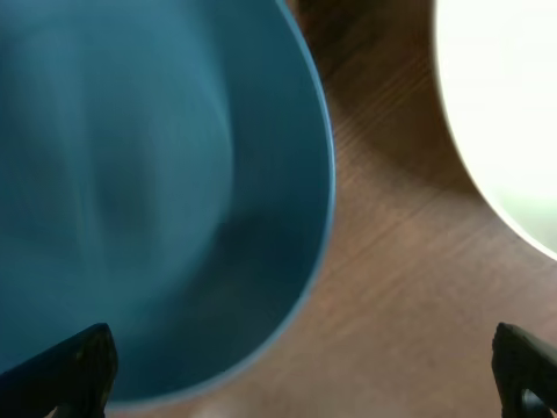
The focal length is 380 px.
What distance is there between point x=51, y=48 and point x=504, y=262? Use centimeters. Round it.

Estimated: 23 cm.

Find the depth of point x=551, y=365. Use centimeters. Round it.

Somewhere near 7 cm.

how much farther is point x=51, y=48 compared to point x=445, y=106
Use centimeters. Round it.

It's 4 cm deeper.

Measure how much further back point x=503, y=319 is relative to point x=526, y=224. Use centimeters. Round it.

Roughly 6 cm.

Straight-line distance, point x=551, y=365 to point x=445, y=106? Use centimeters. Round it.

That's roughly 8 cm.

Would point x=504, y=262 be more than 26 cm from the camera in this shot? Return a boolean.

False

Let me know the depth of point x=241, y=152. Use centimeters. Round it.

The camera is 17 cm from point x=241, y=152.

